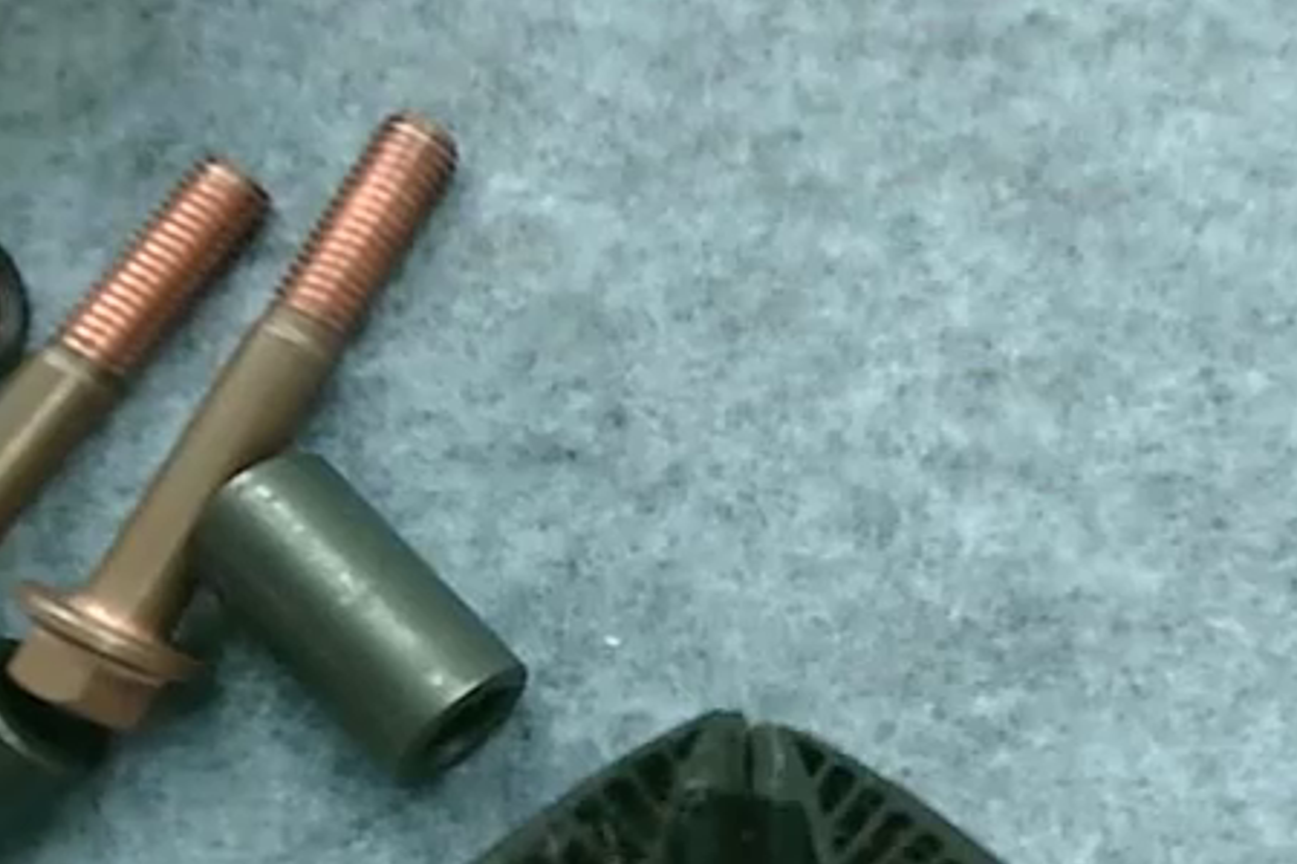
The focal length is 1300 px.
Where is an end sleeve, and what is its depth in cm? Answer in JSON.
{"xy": [353, 602], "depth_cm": 13.3}
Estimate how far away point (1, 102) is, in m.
0.162
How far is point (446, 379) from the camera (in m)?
0.150
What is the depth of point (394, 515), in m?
0.148
